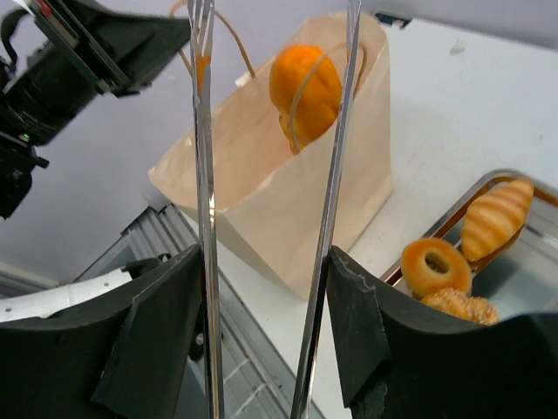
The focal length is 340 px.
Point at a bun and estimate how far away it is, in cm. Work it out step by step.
Location: (497, 214)
Opposite edges: (461, 239), (532, 195)
Apparent size = sqrt((532 - 461)**2 + (239 - 195)**2) = 84 px
True size ~ 11.4 cm
Distance from the camera = focal length * true size / apparent size = 340 * 11.4 / 84 = 46.1 cm
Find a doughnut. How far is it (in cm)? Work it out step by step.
Location: (432, 265)
Opposite edges: (402, 270), (467, 263)
Apparent size = sqrt((467 - 402)**2 + (270 - 263)**2) = 65 px
True size ~ 8.5 cm
Distance from the camera = focal length * true size / apparent size = 340 * 8.5 / 65 = 44.5 cm
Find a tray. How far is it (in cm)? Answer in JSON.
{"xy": [518, 281], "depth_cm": 45.1}
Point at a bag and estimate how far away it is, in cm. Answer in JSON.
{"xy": [270, 189], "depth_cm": 31.4}
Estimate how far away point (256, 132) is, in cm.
42.1
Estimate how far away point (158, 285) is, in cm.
9.7
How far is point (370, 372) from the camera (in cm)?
7.7
